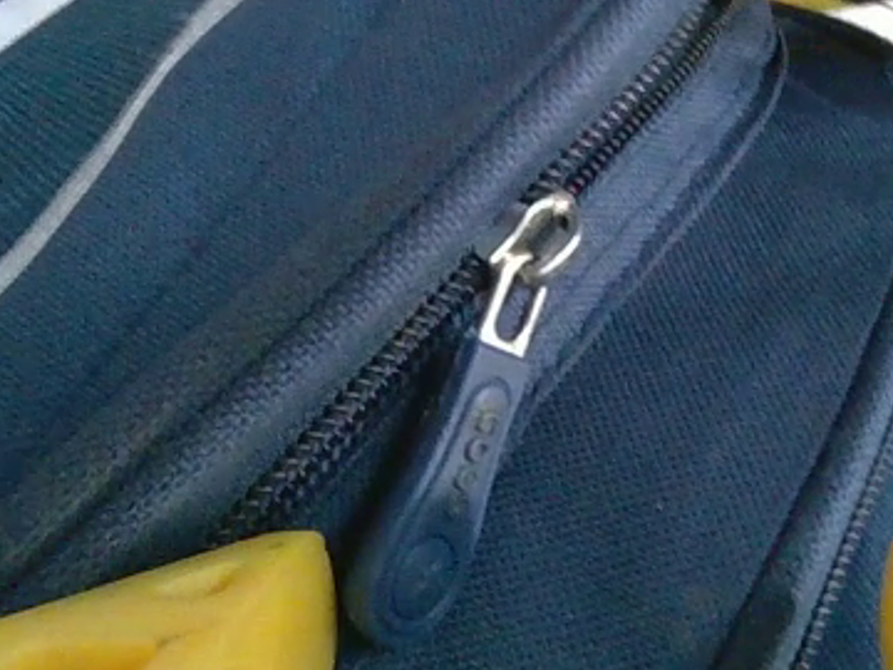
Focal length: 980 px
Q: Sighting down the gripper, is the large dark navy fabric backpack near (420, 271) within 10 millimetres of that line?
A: No.
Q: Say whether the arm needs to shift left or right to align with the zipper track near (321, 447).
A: Left, I think.
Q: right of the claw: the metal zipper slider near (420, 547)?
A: No.
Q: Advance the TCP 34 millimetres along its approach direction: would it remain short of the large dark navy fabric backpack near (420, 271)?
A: No.
